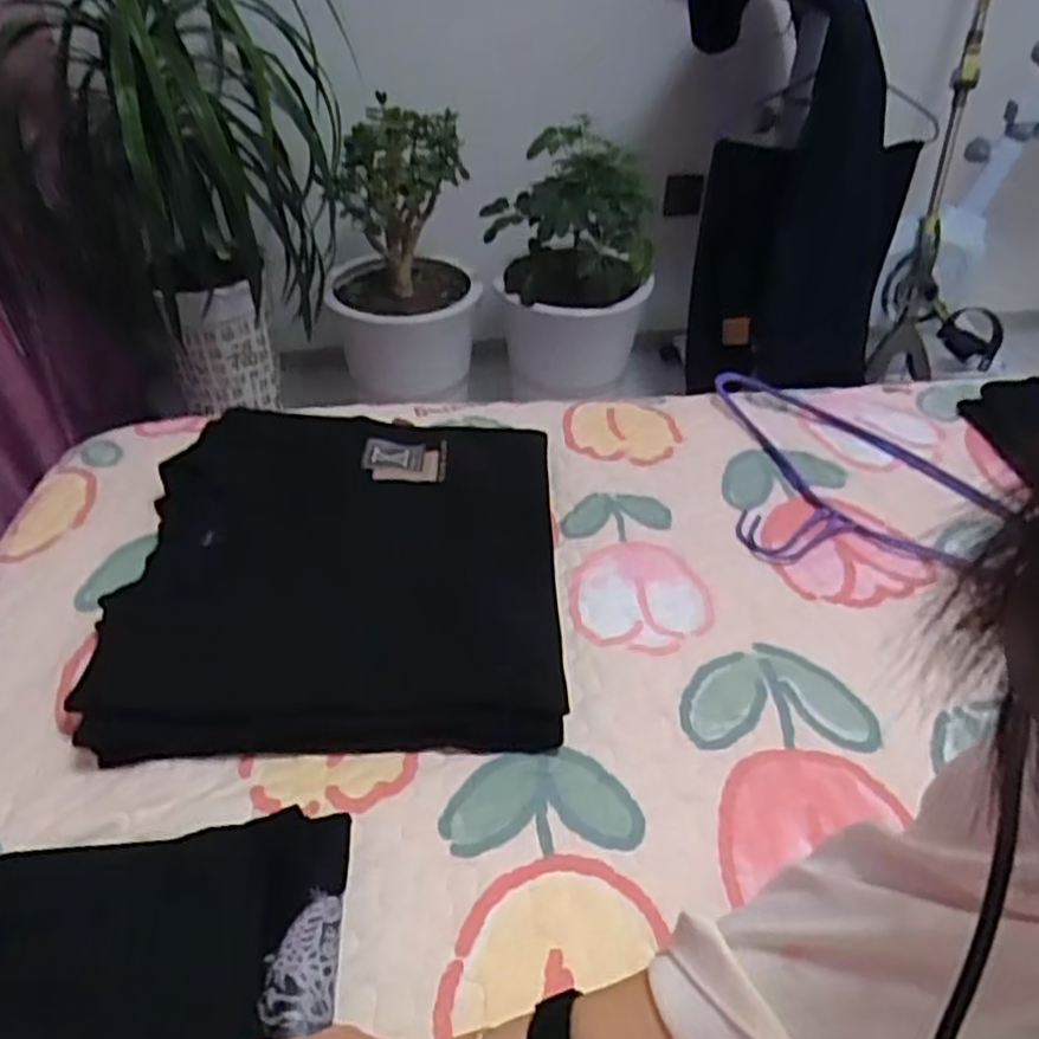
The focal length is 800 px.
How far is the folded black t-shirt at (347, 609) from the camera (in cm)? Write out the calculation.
Edge pixels: (66, 700), (569, 700)
Real size ≈ 41.6 cm
Size in the image = 569 - 66 = 503 px
Distance = focal length × real size / size in the image = 800 × 41.6 / 503 = 66.2 cm
